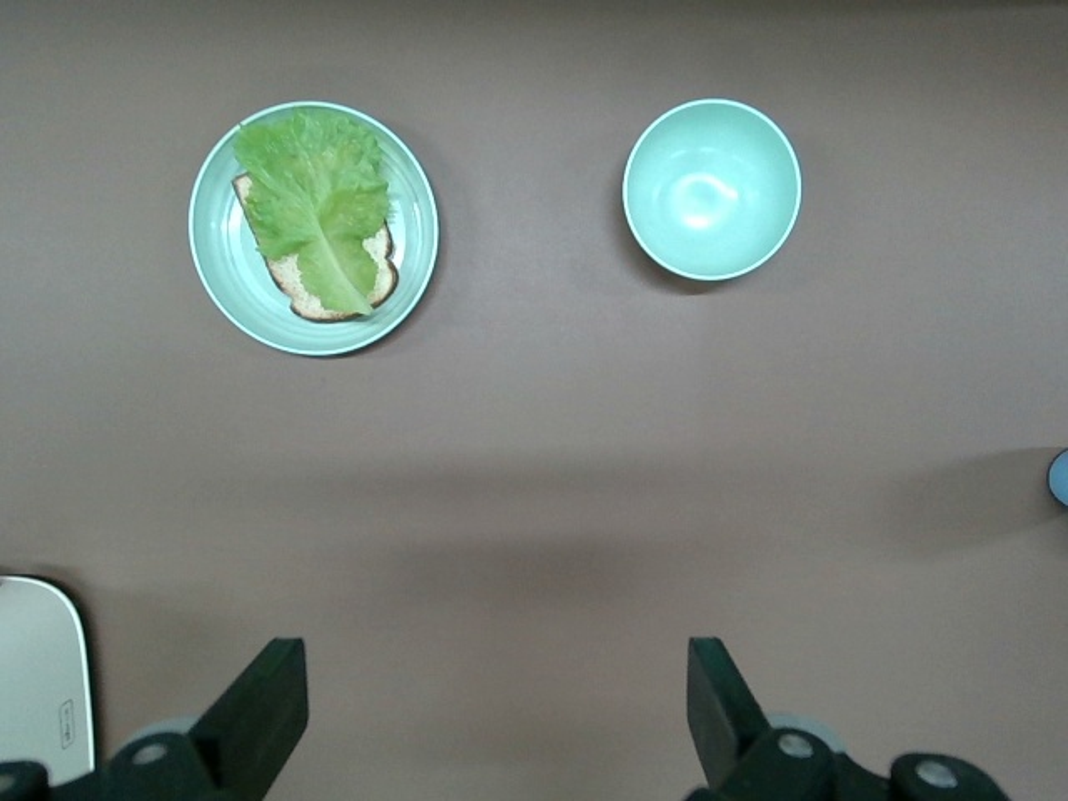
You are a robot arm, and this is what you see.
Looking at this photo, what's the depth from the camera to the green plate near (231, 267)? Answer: Roughly 53.0 cm from the viewpoint.
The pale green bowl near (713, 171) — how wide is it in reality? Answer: That'd be about 13.5 cm.
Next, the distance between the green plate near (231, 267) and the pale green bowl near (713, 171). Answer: Looks like 40.4 cm.
